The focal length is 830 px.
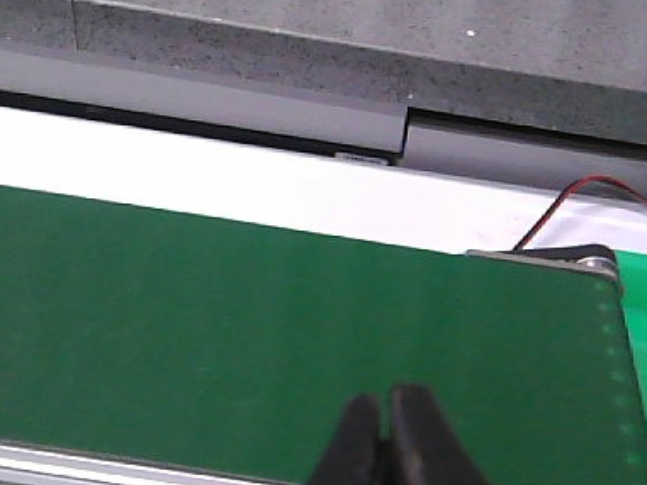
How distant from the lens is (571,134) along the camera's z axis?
57.3cm

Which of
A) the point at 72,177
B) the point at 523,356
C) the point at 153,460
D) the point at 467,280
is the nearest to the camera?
the point at 153,460

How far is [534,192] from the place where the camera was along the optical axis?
23.15 inches

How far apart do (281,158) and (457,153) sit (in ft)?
0.413

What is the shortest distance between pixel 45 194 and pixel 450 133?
0.282m

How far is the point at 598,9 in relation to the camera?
634 millimetres

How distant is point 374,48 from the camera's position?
0.536m

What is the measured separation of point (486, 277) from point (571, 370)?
6.6cm

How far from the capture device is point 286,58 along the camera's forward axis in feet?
1.798

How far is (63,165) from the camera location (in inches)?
22.43

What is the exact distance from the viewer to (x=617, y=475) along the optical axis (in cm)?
30.9

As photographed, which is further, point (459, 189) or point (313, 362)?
point (459, 189)

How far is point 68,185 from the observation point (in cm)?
55.4

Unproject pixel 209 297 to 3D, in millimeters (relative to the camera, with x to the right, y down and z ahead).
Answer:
(-50, 24, 374)

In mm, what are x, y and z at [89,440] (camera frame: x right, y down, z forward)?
(-83, 71, 309)

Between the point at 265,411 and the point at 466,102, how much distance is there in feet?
0.969

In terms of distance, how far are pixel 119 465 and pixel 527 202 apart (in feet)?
1.192

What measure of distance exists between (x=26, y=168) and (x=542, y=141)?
1.142ft

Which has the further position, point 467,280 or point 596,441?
point 467,280

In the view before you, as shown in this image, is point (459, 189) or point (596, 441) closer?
point (596, 441)

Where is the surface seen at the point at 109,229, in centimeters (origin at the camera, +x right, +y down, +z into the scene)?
(-10.1, -0.6, 40.7)

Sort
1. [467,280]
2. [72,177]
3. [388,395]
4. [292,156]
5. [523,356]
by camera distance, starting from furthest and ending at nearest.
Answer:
[292,156]
[72,177]
[467,280]
[523,356]
[388,395]

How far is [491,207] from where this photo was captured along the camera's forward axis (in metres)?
0.568
